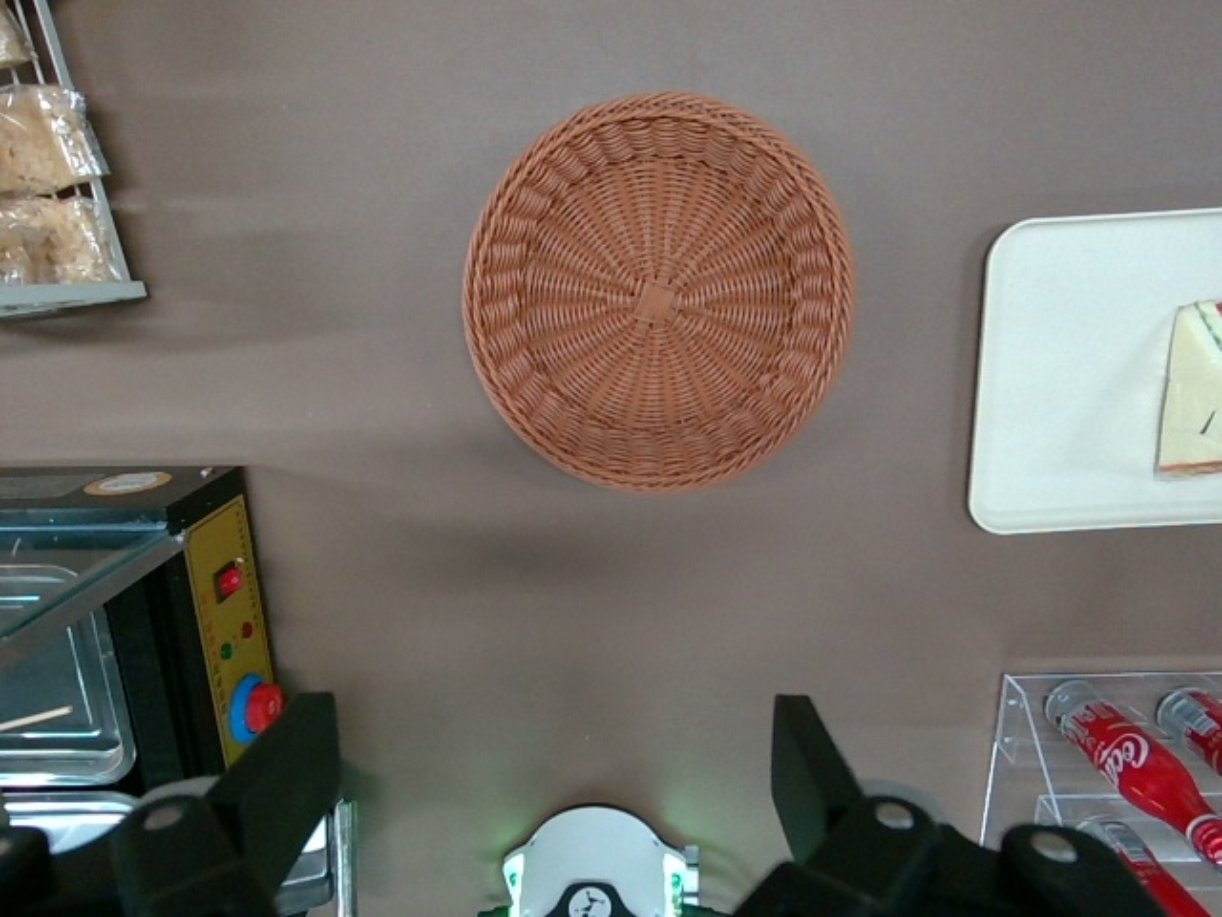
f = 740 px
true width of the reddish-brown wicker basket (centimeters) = 29.0
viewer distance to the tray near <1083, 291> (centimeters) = 60.3
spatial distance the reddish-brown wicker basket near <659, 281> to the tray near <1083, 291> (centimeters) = 34.8
